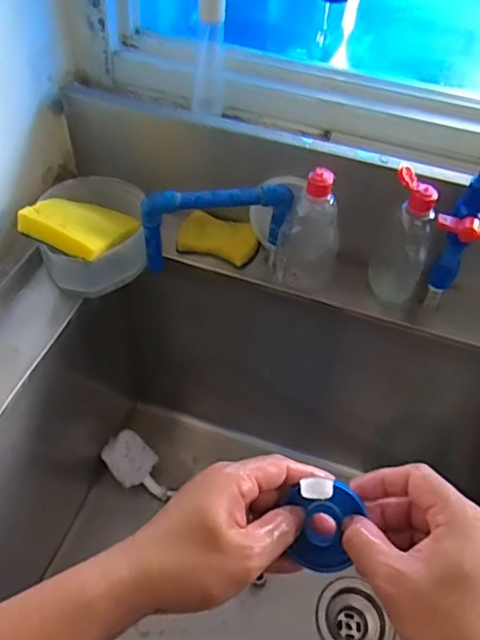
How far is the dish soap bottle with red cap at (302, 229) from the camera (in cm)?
67.8
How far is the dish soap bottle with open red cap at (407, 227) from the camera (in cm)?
66.2
